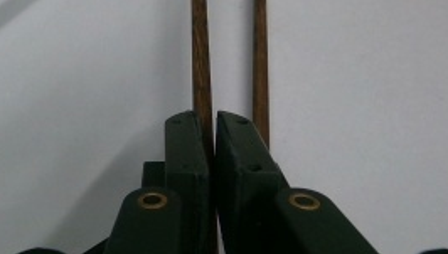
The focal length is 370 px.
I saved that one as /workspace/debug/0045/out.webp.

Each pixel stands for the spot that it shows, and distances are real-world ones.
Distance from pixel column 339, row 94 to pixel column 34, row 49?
around 12.2 centimetres

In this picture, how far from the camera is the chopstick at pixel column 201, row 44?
around 13.9 centimetres

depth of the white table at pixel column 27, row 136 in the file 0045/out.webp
around 11.9 centimetres

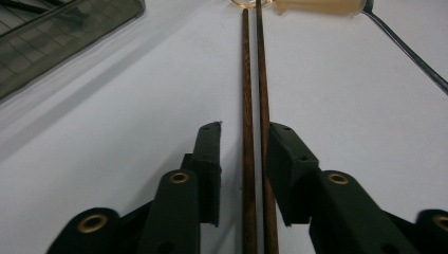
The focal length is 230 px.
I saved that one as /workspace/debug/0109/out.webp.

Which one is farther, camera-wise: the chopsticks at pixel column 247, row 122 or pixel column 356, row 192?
the chopsticks at pixel column 247, row 122

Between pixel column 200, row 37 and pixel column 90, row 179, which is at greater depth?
pixel column 200, row 37

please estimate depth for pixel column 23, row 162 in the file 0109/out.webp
around 11.7 centimetres

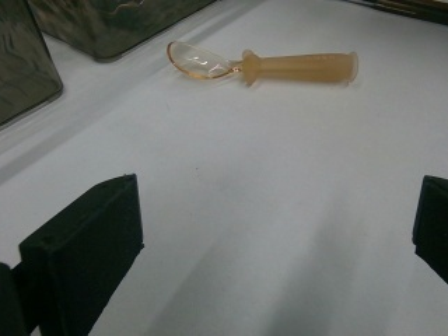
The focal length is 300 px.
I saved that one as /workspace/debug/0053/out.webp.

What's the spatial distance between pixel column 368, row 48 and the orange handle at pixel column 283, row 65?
around 10.0 centimetres

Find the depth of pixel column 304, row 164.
around 16.7 centimetres

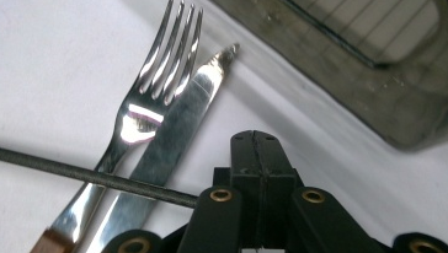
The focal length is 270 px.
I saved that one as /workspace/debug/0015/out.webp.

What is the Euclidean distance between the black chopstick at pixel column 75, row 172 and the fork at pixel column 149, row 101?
around 4.2 centimetres

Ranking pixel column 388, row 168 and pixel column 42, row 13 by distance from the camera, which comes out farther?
pixel column 42, row 13

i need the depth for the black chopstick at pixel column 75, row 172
around 10.8 centimetres

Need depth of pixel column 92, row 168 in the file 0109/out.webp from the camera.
around 12.0 centimetres

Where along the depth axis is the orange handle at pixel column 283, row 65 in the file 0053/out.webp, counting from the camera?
around 20.4 centimetres

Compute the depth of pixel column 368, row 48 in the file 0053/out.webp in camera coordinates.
around 24.9 centimetres

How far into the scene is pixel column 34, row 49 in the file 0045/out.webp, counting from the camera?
around 13.3 centimetres

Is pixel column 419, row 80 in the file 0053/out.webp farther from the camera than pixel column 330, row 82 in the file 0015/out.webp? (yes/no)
yes

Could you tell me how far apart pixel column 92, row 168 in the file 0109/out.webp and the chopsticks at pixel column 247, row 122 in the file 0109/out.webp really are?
around 9.1 centimetres

